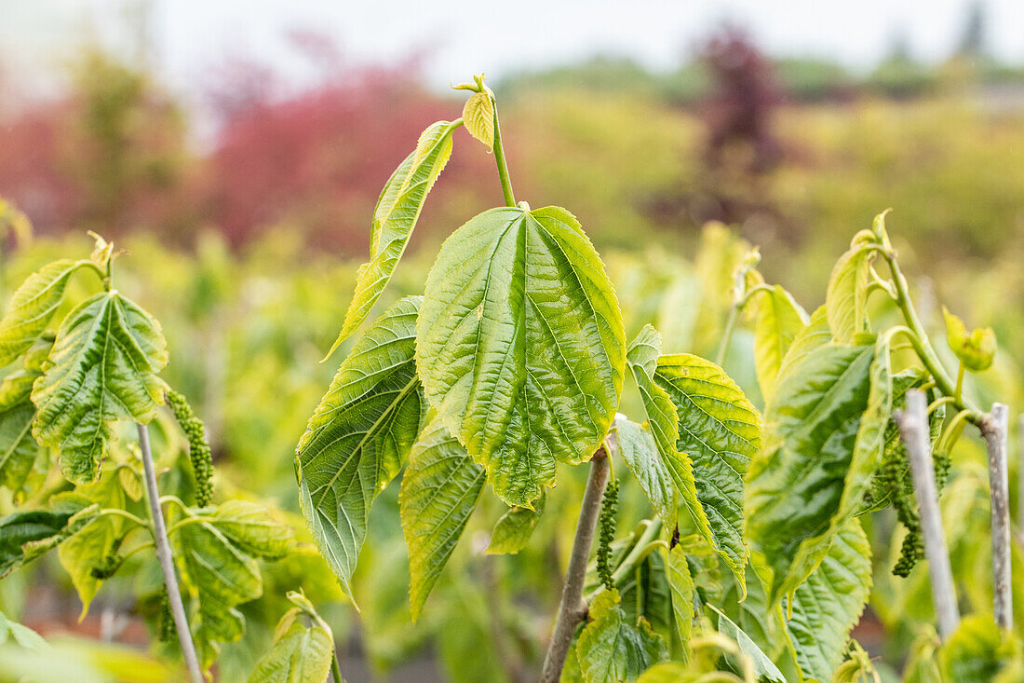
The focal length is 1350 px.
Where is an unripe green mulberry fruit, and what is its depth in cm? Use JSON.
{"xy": [195, 446], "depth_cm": 76.0}
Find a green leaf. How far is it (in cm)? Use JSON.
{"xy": [360, 436], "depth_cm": 68.3}
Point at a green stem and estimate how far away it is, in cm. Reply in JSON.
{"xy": [924, 340], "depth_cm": 61.8}
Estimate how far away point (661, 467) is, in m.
0.655
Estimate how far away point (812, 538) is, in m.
0.570
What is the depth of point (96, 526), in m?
0.778
